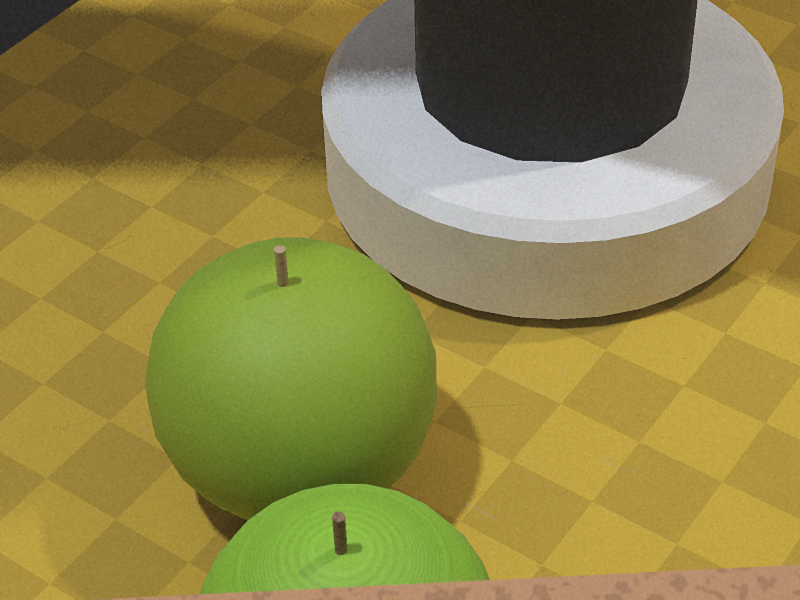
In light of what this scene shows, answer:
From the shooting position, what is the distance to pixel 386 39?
0.49 metres

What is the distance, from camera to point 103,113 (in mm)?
526

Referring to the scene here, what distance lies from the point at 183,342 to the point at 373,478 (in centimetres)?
5.2

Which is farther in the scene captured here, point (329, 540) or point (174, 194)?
point (174, 194)

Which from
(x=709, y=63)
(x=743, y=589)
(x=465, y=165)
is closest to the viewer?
(x=743, y=589)

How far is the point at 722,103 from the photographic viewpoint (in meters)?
0.47

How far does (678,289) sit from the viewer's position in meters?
0.46

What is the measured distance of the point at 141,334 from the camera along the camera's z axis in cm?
45.6

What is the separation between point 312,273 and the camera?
38.1cm

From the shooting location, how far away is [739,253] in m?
0.47

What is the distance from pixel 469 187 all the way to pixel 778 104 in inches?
3.63

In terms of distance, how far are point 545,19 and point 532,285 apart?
0.07 m

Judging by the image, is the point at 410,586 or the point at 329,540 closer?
the point at 410,586

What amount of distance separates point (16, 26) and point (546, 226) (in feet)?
4.84

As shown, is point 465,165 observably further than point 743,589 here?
Yes

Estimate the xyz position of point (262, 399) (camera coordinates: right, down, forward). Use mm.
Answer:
(-29, 21, 367)

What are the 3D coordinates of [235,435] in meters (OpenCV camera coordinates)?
(-0.035, 0.029, 0.370)

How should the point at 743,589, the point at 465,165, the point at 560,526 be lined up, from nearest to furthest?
the point at 743,589
the point at 560,526
the point at 465,165

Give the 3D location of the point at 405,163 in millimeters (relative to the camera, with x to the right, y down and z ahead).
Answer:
(1, -36, 450)

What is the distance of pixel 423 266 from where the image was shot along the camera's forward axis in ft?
1.49

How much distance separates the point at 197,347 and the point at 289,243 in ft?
0.12

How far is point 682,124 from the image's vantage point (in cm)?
45.9

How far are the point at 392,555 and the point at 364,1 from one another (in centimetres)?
27.8
